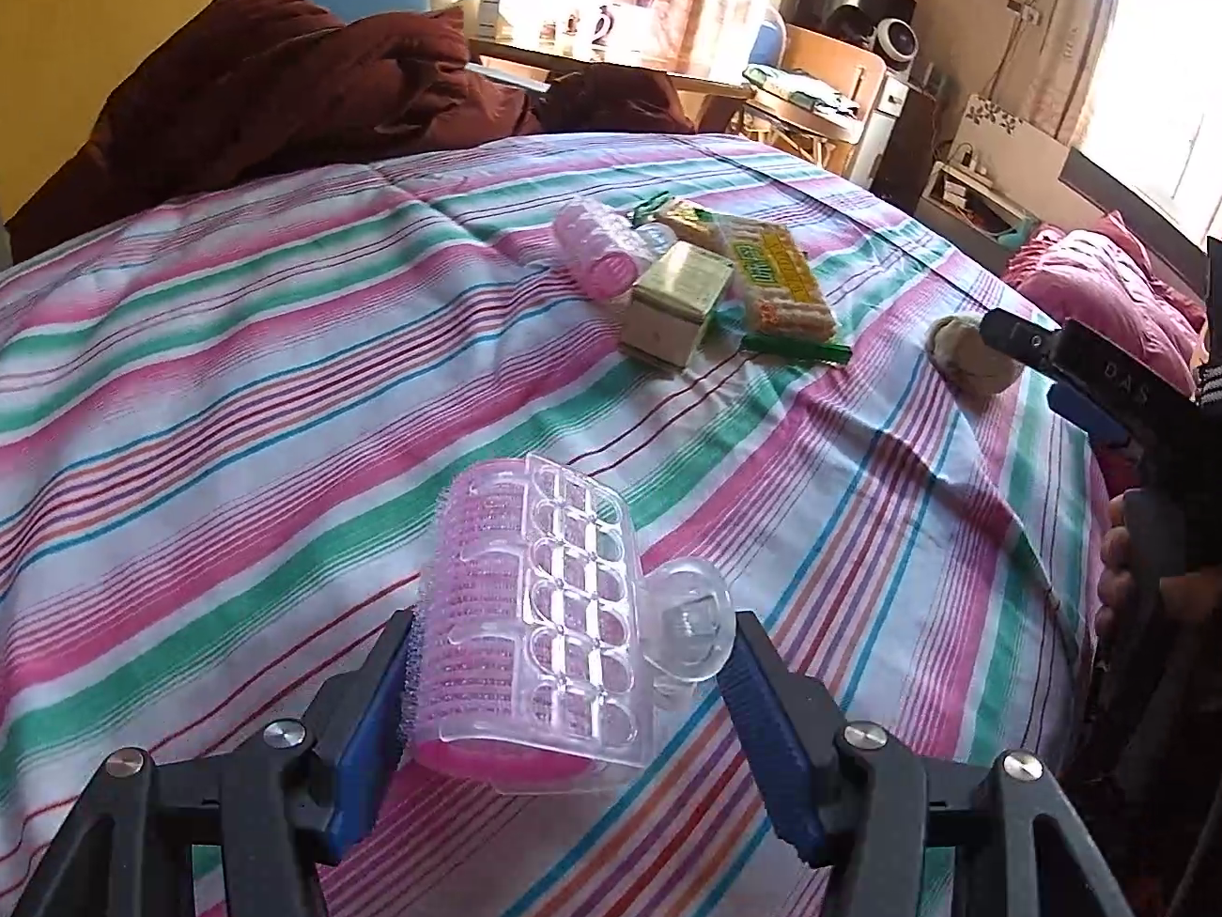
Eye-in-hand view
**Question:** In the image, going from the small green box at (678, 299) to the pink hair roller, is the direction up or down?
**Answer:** down

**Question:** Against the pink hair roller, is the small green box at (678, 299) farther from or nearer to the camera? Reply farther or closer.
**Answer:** farther

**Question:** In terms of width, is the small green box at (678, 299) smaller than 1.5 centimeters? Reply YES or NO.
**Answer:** NO

